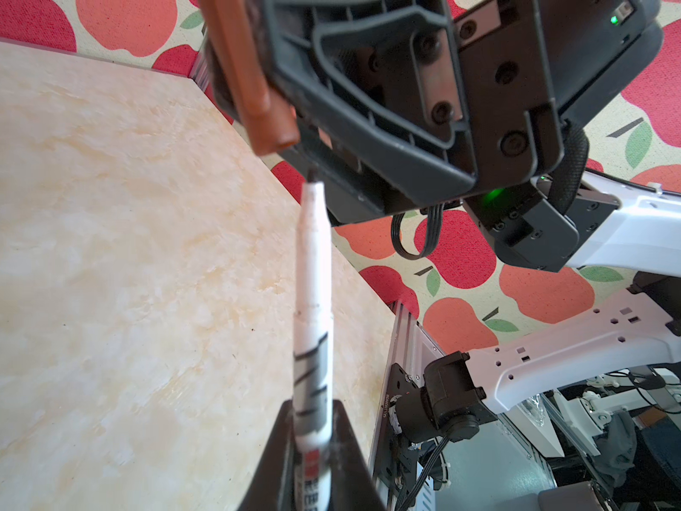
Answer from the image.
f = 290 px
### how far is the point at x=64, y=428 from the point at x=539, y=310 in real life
0.801 m

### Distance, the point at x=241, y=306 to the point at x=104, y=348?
0.160 m

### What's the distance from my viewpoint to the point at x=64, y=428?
0.193 m

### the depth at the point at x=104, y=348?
0.236 m

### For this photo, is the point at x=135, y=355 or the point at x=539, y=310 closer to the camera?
the point at x=135, y=355

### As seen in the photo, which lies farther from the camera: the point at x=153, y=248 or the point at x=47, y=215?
the point at x=153, y=248

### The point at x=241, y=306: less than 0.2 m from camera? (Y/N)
N

